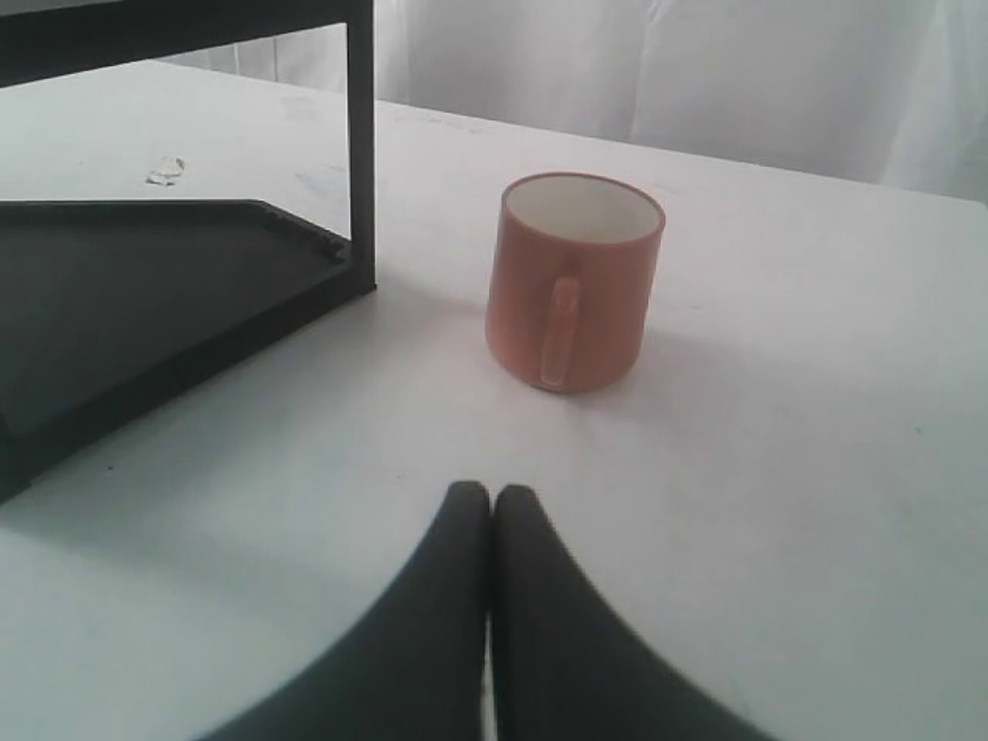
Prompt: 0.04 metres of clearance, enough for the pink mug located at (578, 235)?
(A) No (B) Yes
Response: A

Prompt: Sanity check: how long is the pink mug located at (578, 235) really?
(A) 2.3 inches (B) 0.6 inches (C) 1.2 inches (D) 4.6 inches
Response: D

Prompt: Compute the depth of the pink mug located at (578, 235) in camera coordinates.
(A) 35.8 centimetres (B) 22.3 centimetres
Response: A

